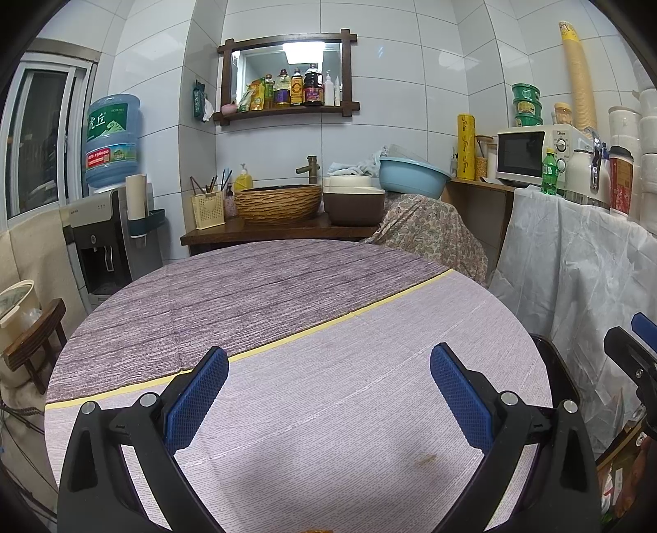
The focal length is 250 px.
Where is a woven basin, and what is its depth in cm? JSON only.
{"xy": [283, 204], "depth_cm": 94.0}
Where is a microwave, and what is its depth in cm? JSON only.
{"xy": [521, 146], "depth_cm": 71.3}
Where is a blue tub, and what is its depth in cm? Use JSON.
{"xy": [407, 176], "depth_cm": 95.6}
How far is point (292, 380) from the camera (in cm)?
25.2
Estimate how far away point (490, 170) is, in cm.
97.9
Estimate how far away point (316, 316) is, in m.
0.370
